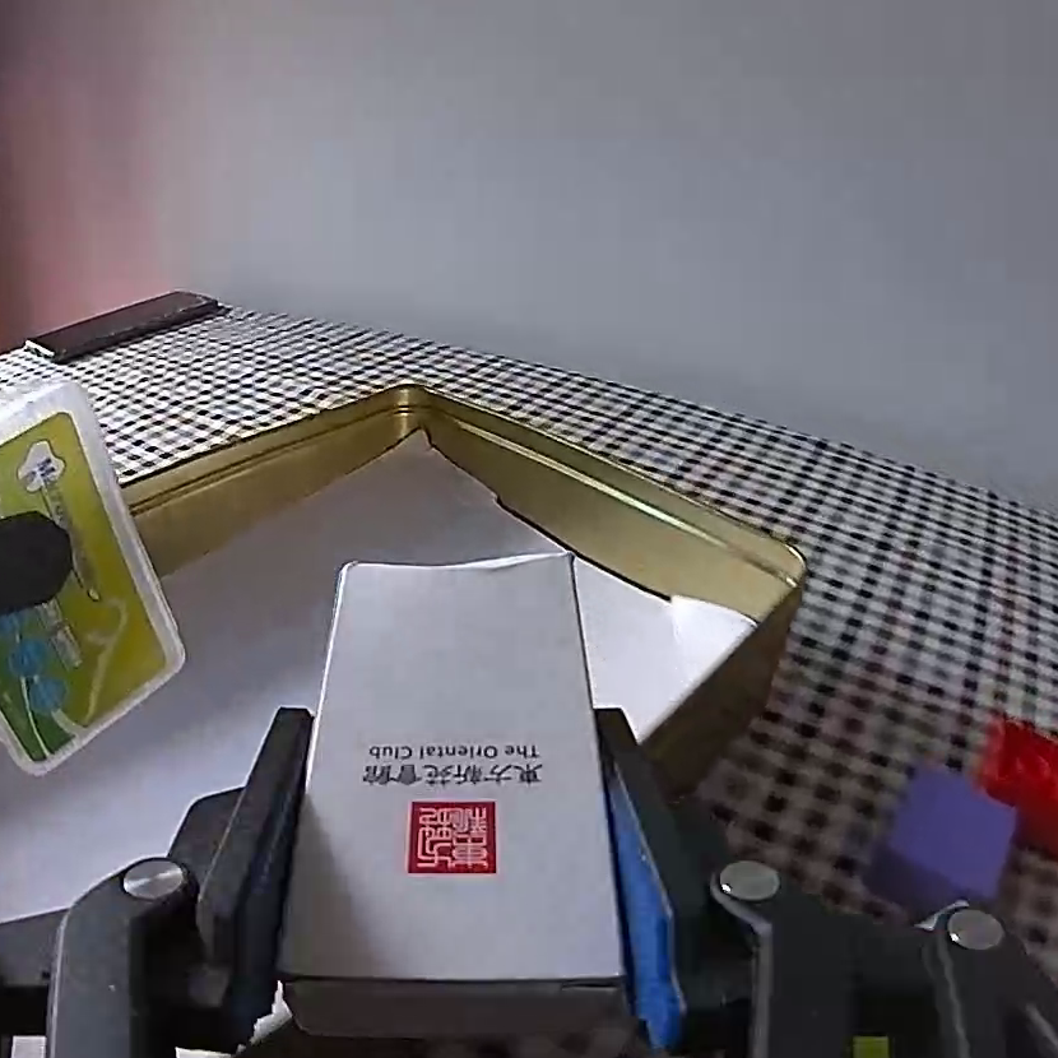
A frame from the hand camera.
Prompt: Looking at this photo, is the stiff white cardboard box at [451, 900] or the purple block at [947, 843] farther from where the picture was taken? Answer in a sentence.
Response: In terms of distance to the camera, between the stiff white cardboard box at [451, 900] and the purple block at [947, 843] the larger belongs to the purple block.

Prompt: What gripper opening do I need for the stiff white cardboard box at [451, 900]? Answer in a sentence.
Response: The estimated width of the stiff white cardboard box at [451, 900] is 40 mm.

